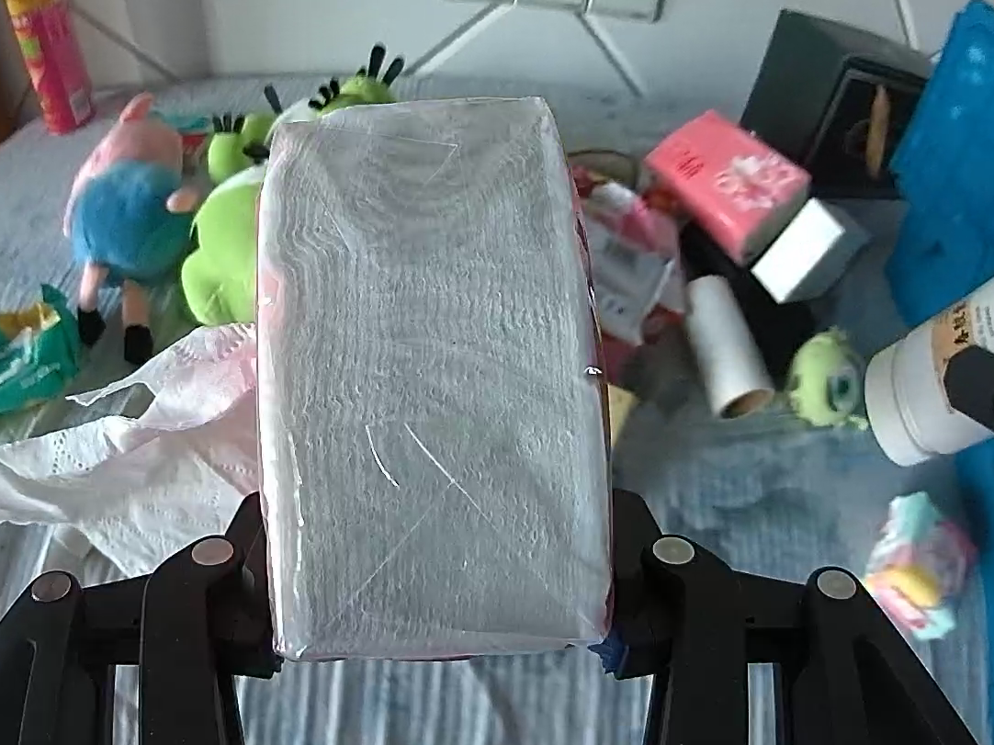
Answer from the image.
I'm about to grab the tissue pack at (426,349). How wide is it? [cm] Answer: approx. 5 centimeters
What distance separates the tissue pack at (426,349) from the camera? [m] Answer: approx. 0.08 meters
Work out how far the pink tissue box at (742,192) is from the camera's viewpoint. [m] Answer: approx. 0.38 meters
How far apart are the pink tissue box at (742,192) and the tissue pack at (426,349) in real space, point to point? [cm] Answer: approx. 39 centimeters
